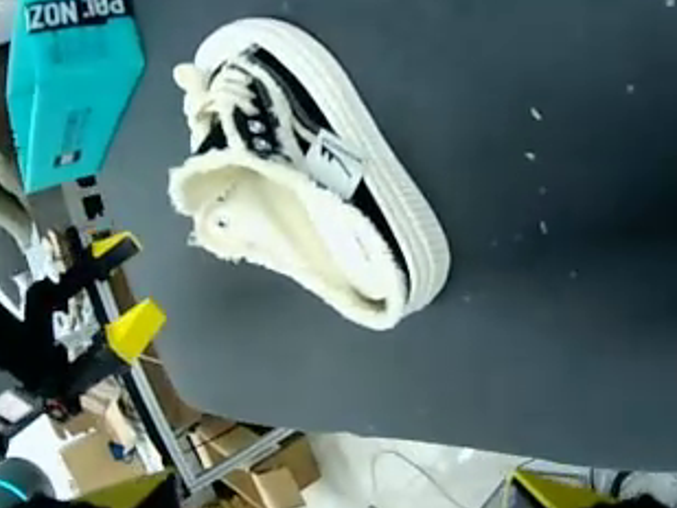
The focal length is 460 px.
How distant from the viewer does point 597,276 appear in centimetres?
21.8

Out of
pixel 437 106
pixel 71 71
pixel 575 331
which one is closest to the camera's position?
pixel 575 331

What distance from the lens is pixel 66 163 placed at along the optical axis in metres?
0.667

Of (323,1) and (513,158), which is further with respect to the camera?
(323,1)

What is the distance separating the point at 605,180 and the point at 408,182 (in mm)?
126

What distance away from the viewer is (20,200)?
1.945m

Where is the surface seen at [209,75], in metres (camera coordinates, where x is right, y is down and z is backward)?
(-0.096, -0.136, -0.319)

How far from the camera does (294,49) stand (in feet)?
0.982

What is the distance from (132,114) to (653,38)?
623 mm

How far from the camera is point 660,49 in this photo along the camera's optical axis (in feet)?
0.525

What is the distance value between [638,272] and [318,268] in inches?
8.08

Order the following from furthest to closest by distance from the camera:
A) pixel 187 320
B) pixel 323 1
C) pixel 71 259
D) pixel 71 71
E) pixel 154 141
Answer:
pixel 71 259, pixel 187 320, pixel 154 141, pixel 71 71, pixel 323 1

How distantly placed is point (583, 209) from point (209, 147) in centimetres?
22.2

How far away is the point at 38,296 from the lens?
29.5 centimetres

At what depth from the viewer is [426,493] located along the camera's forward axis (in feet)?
5.125

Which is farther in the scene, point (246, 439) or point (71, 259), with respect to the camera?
point (246, 439)

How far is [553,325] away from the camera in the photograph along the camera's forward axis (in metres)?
0.245

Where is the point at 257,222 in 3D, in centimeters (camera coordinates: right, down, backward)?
(-5.6, -2.3, -31.8)

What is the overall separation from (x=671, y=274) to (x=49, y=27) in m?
0.652

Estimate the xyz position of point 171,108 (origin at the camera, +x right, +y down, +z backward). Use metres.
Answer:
(-0.194, -0.175, -0.500)

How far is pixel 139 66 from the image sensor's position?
0.517 m

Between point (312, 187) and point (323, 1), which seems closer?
point (312, 187)

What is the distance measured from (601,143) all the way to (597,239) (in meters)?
0.051
